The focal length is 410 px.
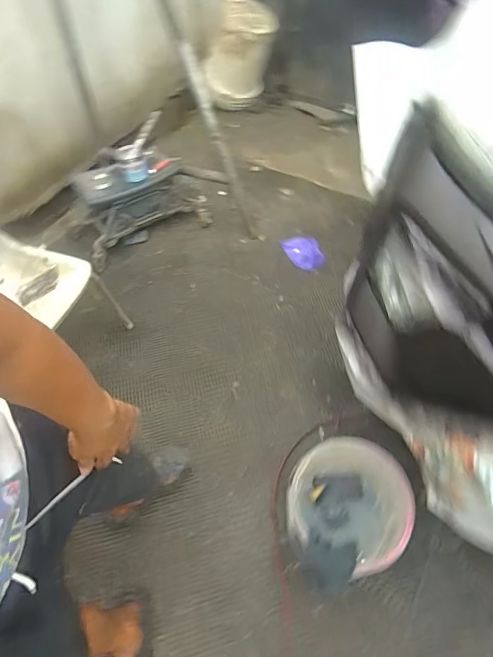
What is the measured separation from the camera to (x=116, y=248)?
6.435 feet

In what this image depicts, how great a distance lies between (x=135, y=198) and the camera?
180.5 centimetres

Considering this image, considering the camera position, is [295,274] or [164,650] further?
[295,274]

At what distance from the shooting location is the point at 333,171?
2370 mm

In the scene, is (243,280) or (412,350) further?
(243,280)

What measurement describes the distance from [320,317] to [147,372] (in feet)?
2.386

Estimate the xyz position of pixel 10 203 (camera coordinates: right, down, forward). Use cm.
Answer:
(-116.3, -63.1, 205.5)

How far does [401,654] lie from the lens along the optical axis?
3.489ft

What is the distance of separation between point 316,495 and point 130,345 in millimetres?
902

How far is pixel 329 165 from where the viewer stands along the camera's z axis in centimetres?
236.9

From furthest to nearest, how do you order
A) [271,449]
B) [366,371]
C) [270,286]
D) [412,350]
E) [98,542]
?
[270,286], [271,449], [98,542], [366,371], [412,350]

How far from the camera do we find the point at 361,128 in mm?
1369

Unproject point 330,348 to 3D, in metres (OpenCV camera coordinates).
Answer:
(0.332, 0.073, 1.567)

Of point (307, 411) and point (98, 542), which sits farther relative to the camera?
point (307, 411)

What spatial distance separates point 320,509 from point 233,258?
3.784 feet

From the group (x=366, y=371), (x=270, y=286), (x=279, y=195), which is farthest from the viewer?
(x=279, y=195)

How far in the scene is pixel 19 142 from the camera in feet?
6.301

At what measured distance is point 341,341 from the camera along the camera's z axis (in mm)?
1125

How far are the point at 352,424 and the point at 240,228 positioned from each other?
108.3 centimetres

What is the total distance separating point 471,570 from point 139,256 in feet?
5.674

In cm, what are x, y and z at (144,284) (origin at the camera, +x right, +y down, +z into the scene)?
(-46.3, -21.0, 187.9)

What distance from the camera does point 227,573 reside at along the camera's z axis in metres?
1.221

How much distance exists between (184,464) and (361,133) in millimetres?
1264
